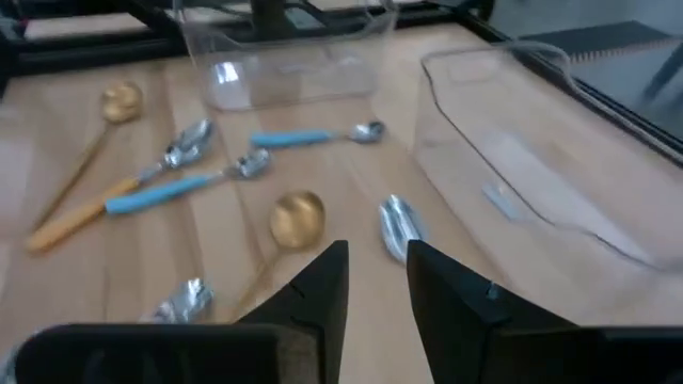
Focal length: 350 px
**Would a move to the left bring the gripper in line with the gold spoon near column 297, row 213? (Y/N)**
Y

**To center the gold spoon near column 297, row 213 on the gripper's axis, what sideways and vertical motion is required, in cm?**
5.2 left / 6.7 down

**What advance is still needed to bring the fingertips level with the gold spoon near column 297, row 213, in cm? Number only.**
17.5

